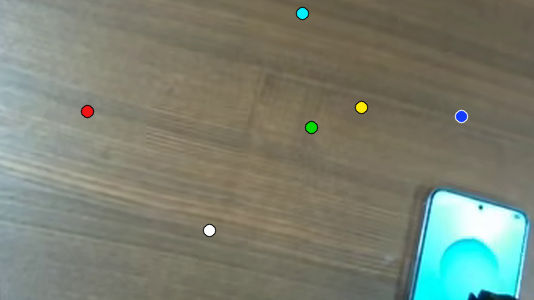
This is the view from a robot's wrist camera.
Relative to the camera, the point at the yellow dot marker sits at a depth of 0.328 m.
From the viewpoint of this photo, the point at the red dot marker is 0.291 m away.
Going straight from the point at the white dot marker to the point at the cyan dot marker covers 0.150 m.
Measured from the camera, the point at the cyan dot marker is 0.328 m away.
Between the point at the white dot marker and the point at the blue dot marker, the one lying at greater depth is the point at the blue dot marker.
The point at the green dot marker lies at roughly 0.320 m from the camera.
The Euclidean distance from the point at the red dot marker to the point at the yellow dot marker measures 0.169 m.
